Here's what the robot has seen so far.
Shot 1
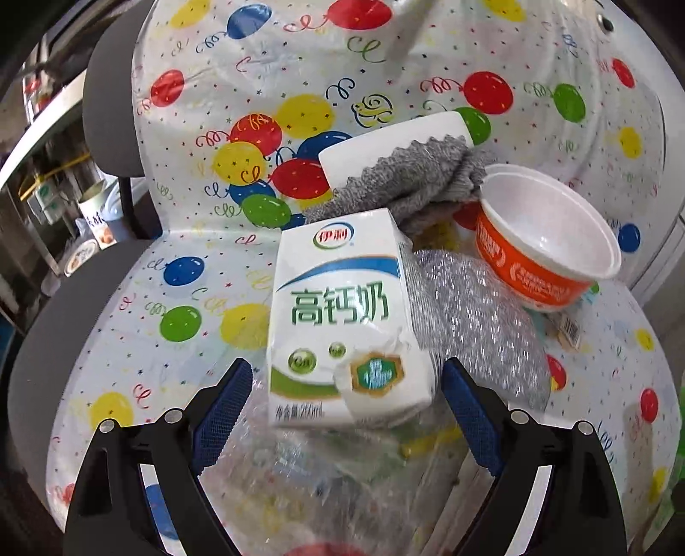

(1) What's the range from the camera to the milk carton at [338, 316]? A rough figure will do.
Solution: About 0.11 m from the camera.
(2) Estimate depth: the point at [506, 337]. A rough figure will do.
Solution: 0.13 m or so.
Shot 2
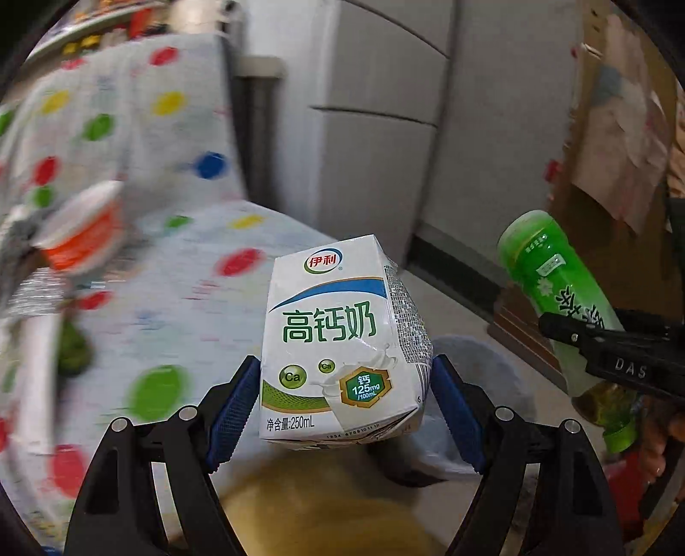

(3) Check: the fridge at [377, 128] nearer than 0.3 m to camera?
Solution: no
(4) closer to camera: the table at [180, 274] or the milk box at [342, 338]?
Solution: That's the milk box.
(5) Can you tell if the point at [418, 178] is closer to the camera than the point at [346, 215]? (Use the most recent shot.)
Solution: no
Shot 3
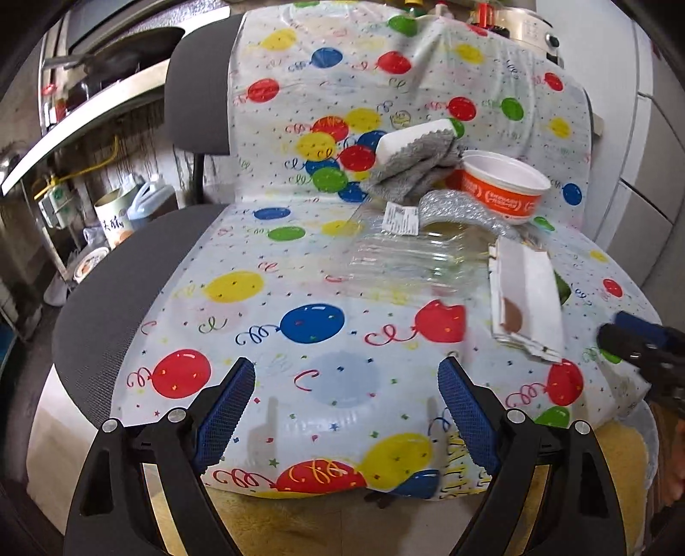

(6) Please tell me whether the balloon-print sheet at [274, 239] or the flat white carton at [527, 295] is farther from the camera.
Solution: The balloon-print sheet is more distant.
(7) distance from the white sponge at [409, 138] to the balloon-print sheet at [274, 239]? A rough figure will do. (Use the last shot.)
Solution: About 0.20 m, straight-line.
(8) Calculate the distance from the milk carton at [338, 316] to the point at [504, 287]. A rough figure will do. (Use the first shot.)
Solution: Best guess: 0.12 m.
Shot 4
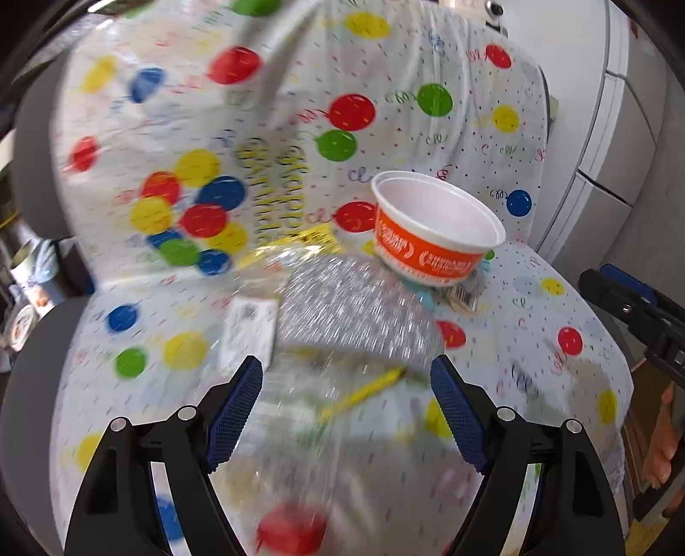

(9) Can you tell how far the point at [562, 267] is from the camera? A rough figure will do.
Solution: I'd say 0.50 m.
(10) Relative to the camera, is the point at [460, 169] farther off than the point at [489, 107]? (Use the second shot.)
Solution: yes
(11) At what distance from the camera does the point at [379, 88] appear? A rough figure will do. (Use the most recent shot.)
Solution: The depth is 0.21 m.
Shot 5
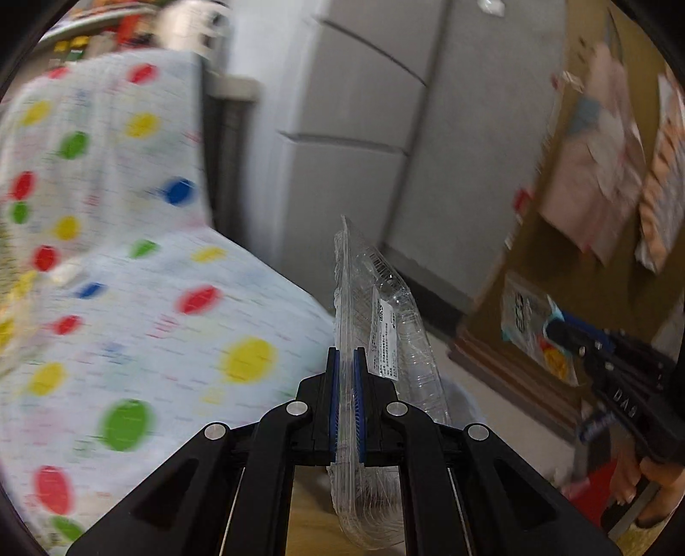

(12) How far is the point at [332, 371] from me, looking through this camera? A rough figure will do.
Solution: The depth is 0.10 m.
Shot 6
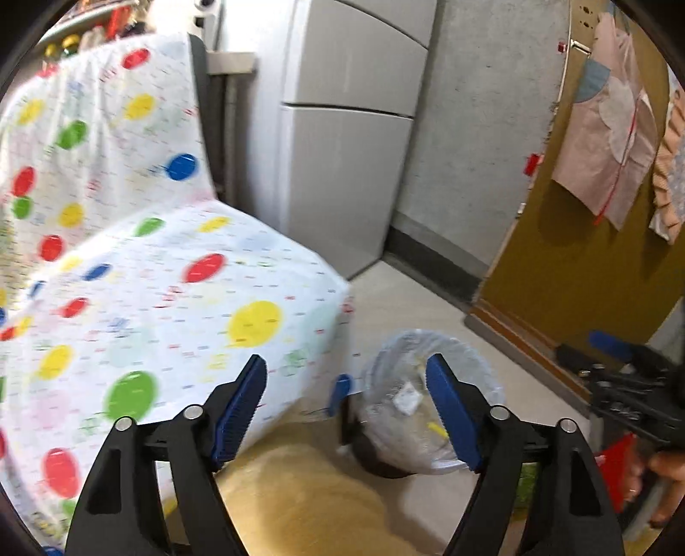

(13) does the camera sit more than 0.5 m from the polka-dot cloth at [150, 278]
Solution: no
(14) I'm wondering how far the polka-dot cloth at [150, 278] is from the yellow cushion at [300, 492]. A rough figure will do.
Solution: I get 0.26 m.
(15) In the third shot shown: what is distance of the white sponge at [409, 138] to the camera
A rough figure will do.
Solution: I'd estimate 0.27 m.
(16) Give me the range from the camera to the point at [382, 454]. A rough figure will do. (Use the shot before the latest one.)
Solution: It's about 0.06 m away.
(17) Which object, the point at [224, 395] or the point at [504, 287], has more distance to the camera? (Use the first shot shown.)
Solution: The more distant is the point at [504, 287].
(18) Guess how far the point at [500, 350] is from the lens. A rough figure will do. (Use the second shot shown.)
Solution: Its depth is about 0.80 m.
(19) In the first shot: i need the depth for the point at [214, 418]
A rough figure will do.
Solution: Close to 0.07 m.
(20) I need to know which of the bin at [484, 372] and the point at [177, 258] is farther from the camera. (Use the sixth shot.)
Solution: It's the bin at [484, 372].
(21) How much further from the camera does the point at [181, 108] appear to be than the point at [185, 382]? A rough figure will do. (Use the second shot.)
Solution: My estimate is 0.12 m.
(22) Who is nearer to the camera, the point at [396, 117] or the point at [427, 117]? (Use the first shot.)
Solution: The point at [427, 117] is closer.
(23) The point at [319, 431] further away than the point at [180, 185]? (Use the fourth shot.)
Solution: no
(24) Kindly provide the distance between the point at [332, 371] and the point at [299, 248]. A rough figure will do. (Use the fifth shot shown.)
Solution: Roughly 0.57 m in a straight line.
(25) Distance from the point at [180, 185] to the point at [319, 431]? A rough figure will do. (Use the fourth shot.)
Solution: Close to 0.24 m.
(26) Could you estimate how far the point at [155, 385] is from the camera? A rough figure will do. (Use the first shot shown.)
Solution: Roughly 0.14 m from the viewpoint.
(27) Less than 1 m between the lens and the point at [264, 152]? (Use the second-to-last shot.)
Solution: yes
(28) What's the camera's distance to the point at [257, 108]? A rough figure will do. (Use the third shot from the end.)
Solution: Estimated at 0.18 m.
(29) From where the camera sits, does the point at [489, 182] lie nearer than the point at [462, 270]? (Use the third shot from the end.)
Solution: no
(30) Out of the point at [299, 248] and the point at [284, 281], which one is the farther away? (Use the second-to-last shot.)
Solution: It's the point at [299, 248].
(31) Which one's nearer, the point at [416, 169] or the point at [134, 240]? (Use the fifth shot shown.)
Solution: The point at [134, 240] sits closer.
